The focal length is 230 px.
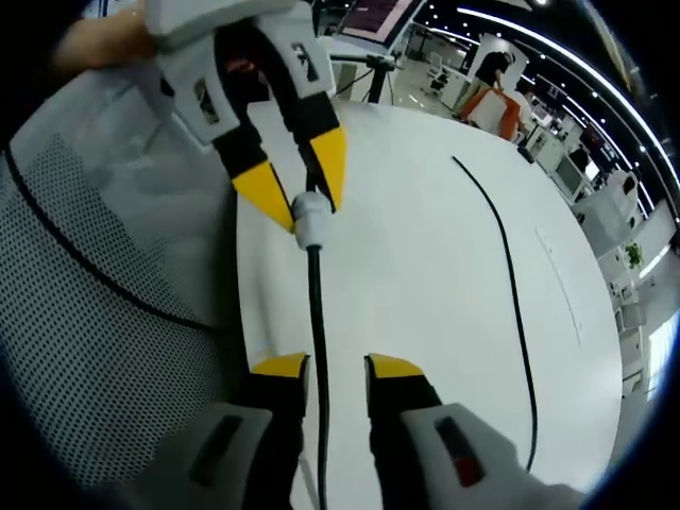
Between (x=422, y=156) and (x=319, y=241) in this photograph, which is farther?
(x=422, y=156)

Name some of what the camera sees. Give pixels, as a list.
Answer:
- cable gland (309, 220)

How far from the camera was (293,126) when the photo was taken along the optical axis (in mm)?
106

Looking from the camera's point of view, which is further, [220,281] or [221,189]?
[221,189]

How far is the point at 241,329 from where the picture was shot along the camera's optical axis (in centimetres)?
19.3

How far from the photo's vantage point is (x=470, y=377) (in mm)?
183

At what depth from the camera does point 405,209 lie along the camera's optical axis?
0.29 m

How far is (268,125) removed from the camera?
0.36m

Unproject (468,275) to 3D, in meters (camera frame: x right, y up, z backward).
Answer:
(0.160, -0.023, -0.251)

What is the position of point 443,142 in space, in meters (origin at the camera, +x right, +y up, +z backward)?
(0.246, 0.276, -0.448)

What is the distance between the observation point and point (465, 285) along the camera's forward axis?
0.24 metres

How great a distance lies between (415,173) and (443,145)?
196 millimetres

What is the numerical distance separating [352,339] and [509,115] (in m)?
2.90

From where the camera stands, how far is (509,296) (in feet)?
0.81

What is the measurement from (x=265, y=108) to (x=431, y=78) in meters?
4.90

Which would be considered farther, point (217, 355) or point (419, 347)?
point (419, 347)

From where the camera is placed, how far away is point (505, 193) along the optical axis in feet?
1.29

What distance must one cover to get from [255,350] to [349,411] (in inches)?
3.75
